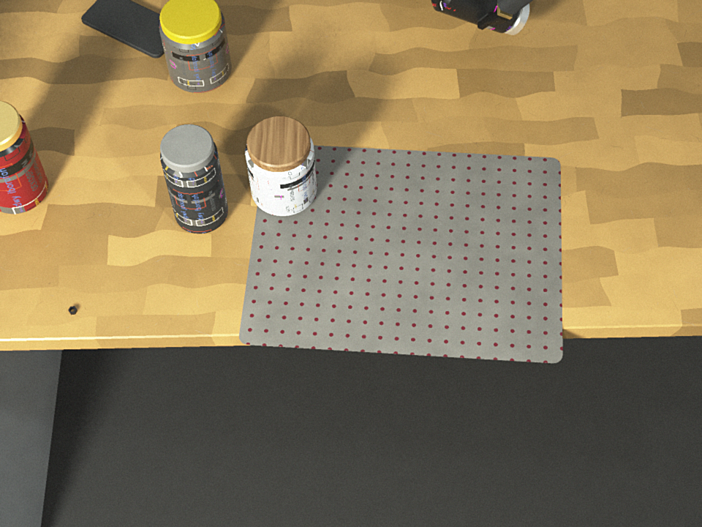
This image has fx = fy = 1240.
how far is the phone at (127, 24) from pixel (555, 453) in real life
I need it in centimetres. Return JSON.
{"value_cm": 119}

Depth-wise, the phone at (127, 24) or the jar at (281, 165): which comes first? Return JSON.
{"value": "jar"}

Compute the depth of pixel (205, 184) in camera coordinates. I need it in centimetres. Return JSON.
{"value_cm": 153}

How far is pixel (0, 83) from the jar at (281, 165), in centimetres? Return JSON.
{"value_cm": 49}

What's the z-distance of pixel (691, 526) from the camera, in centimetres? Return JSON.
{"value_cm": 234}

